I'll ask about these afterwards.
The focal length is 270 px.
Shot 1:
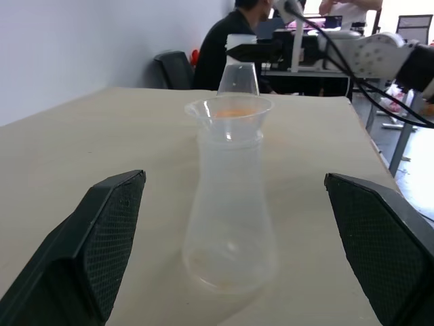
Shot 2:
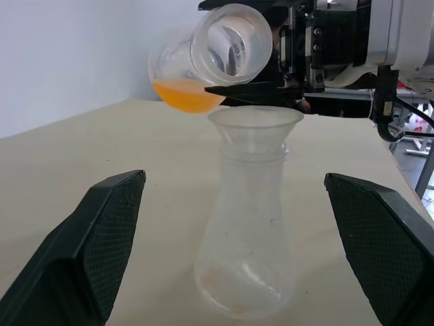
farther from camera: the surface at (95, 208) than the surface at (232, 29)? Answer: no
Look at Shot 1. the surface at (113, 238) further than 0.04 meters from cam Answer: yes
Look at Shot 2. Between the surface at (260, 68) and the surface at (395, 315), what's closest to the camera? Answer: the surface at (395, 315)
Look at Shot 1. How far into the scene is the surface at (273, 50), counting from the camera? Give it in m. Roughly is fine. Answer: 0.38 meters
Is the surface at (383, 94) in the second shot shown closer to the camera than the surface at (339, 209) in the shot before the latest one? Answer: no
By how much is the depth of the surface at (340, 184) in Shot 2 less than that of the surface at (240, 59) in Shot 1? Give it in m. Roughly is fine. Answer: 0.31 meters
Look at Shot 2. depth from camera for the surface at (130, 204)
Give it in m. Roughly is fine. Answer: 0.09 meters
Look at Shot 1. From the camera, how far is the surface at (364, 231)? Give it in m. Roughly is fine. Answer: 0.08 meters
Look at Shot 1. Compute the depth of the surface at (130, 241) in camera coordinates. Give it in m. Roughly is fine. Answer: 0.09 meters
